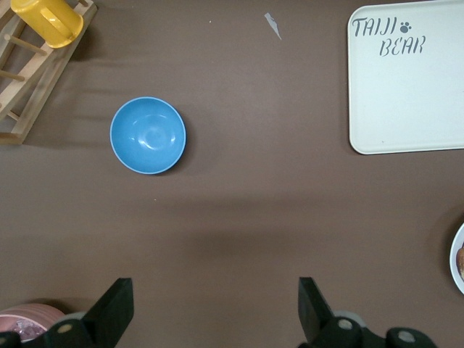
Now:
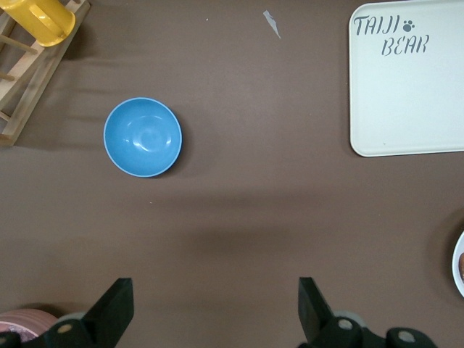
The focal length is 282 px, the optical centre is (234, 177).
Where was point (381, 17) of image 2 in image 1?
[379, 19]
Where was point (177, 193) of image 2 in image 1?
[181, 190]
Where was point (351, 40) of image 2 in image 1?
[350, 41]
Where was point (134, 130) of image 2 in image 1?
[139, 128]
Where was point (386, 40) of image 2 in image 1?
[383, 41]
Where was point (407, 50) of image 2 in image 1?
[404, 51]
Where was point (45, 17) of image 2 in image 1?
[55, 19]
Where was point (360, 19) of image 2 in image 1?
[358, 20]
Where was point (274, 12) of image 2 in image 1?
[275, 14]
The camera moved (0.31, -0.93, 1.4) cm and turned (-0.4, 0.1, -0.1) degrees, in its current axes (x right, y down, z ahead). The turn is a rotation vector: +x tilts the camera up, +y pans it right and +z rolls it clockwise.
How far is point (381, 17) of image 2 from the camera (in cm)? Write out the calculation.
In image 1: (379, 19)
Lens distortion: small
With the camera's turn undone = (379, 19) rotated by (0.4, -0.1, 0.1) degrees = (379, 17)
Disparity in x = 379 - 381 = -2 px, too small to triangulate
Depth by eye ≈ 48.9 cm
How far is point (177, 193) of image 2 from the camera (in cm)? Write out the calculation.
In image 1: (181, 190)
Lens distortion: small
With the camera's turn undone = (181, 190) rotated by (0.4, -0.1, 0.1) degrees = (180, 188)
Disparity in y = 188 - 193 = -5 px, too small to triangulate
Depth by eye ≈ 53.8 cm
